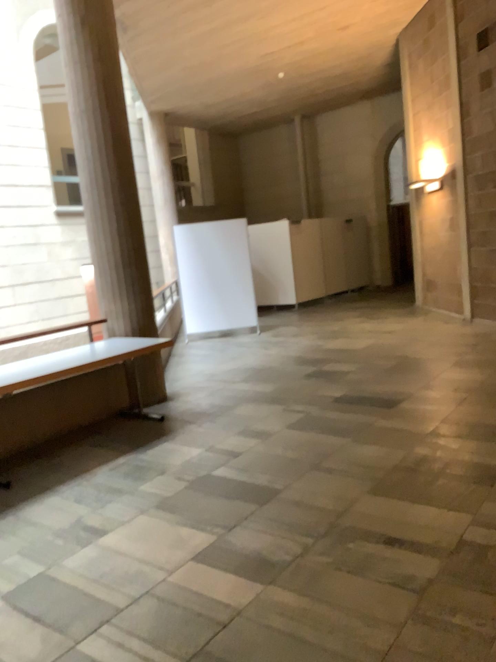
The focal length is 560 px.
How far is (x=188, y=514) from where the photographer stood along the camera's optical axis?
3.12 metres

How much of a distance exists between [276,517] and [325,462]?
763mm

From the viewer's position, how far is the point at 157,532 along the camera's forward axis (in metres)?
2.95

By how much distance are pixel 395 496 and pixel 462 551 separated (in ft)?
2.01

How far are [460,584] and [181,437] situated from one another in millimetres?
2596

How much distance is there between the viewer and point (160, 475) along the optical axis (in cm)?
372

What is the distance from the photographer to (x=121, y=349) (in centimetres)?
468

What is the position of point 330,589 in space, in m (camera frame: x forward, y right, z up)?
(2.33, 0.34, -1.09)

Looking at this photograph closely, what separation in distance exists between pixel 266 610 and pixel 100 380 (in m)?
3.04

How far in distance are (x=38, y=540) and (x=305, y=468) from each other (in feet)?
5.35

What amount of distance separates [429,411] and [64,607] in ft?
10.1

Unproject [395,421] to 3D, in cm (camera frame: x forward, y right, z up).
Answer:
(429, 113, -71)

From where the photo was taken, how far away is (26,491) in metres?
3.71

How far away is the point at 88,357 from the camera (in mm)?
4496

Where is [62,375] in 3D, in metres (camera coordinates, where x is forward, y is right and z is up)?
(4.08, -1.37, -0.34)

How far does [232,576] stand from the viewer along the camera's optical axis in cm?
249

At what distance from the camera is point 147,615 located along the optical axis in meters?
2.28

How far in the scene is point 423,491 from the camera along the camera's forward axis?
3.10 meters
